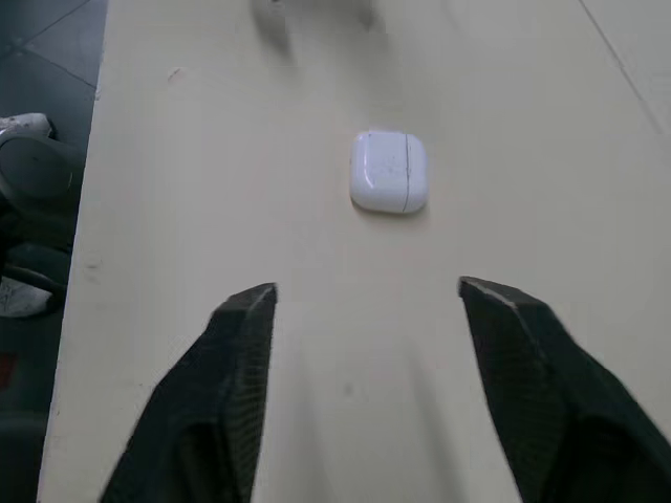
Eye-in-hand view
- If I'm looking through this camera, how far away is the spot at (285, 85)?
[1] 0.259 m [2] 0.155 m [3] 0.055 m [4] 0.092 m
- [1]
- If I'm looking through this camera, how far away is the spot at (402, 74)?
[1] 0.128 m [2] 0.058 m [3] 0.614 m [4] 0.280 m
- [4]
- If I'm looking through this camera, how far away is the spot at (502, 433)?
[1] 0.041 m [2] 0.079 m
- [2]
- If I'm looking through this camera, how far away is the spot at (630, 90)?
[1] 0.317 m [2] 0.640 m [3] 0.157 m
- [1]
